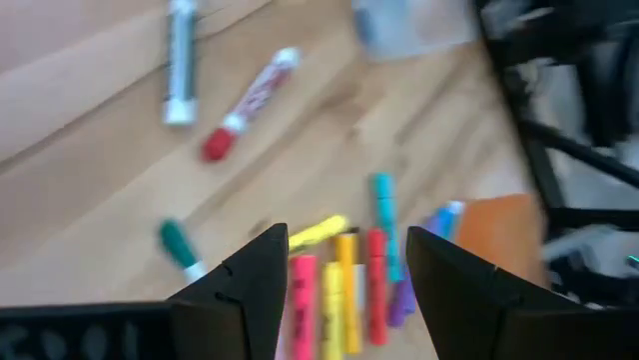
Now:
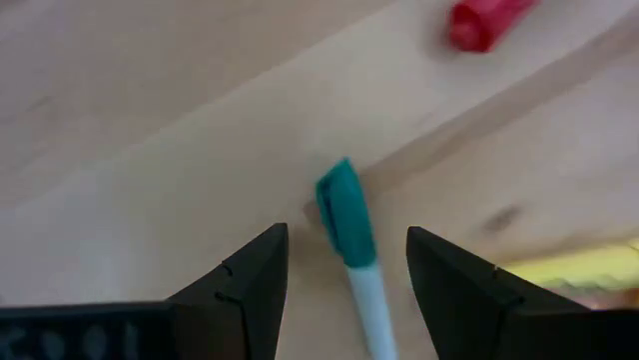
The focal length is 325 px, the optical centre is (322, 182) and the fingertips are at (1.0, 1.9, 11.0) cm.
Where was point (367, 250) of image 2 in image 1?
[192, 257]
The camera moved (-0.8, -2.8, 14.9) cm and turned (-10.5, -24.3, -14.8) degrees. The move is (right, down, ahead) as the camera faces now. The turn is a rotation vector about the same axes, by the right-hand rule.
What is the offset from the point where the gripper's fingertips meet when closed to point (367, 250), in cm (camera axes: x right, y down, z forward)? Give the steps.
Match in image 1: (192, 257)
Lens distortion: small
Corrected for the turn = (192, 257) rotated by (10.5, 24.3, 14.8) degrees = (330, 177)
Parallax in y = 177 - 250 = -73 px
Pixels from centre = 177 - 182 = -5 px
Depth = (focal length * move down - pixels from centre * move ahead) / parallax = (325 * (-2.8) - (-5) * 14.9) / (-73) = (-910 - (-74.5)) / (-73) = -835.5 / (-73) = 11.4 cm
Right of the camera = (x - centre x) * depth / focal length = (367 - 322) * 11.4 / 325 = 1.6 cm
Down from the camera = (y - centre y) * depth / focal length = (250 - 182) * 11.4 / 325 = 2.4 cm
From the fingertips = (right, down, depth) - fingertips = (1.6, 2.4, 11.4) - (1.0, 1.9, 11.0) = (0.6, 0.5, 0.4) cm
Between the fingers? yes
